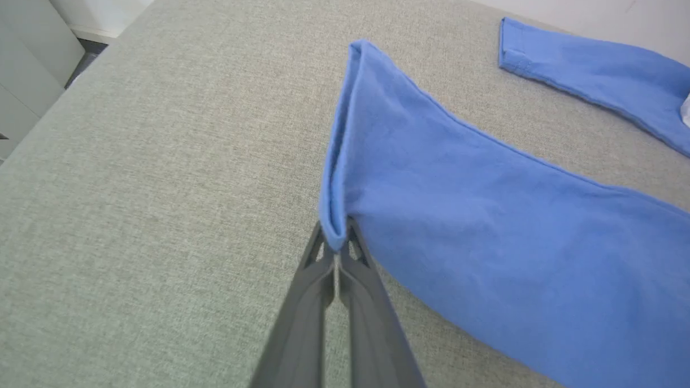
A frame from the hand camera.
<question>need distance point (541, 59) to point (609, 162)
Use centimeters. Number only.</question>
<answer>9.8</answer>
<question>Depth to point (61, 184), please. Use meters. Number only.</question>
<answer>0.159</answer>
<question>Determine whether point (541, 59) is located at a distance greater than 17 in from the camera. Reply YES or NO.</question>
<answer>NO</answer>
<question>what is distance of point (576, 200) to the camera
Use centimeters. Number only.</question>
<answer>15.8</answer>
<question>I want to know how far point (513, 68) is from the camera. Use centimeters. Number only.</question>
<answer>21.3</answer>
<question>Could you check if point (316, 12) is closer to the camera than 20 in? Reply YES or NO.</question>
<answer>YES</answer>
